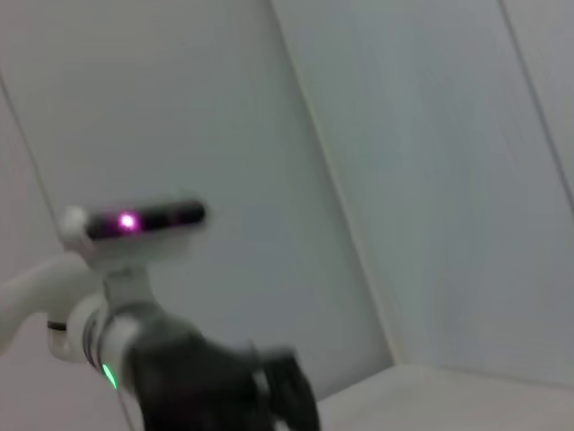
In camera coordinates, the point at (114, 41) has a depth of 76.8 cm.
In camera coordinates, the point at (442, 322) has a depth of 76.1 cm.
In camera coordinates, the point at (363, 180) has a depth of 79.6 cm.
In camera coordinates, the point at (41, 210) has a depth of 71.7 cm.
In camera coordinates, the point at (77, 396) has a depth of 71.6 cm.
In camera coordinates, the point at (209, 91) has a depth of 81.4 cm.
